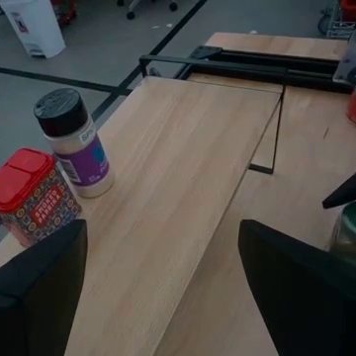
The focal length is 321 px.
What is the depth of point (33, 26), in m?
2.64
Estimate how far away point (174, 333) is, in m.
0.39
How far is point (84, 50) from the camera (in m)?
2.79
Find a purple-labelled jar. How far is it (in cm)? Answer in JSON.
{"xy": [76, 143], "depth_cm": 29.5}
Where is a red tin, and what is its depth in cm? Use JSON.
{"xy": [30, 198], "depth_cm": 27.4}
